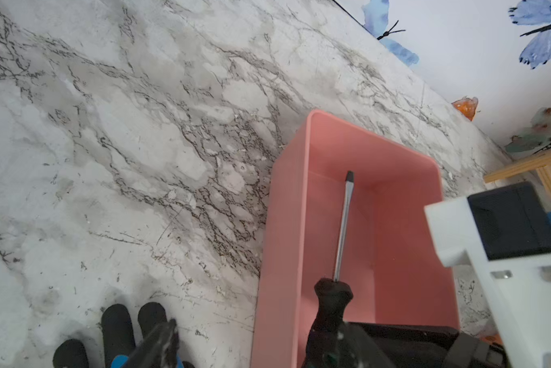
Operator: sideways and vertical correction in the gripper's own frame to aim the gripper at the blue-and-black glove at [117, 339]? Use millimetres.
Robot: Go 92 mm left and 78 mm down.
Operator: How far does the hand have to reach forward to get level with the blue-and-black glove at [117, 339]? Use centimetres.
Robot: Roughly 5.4 cm.
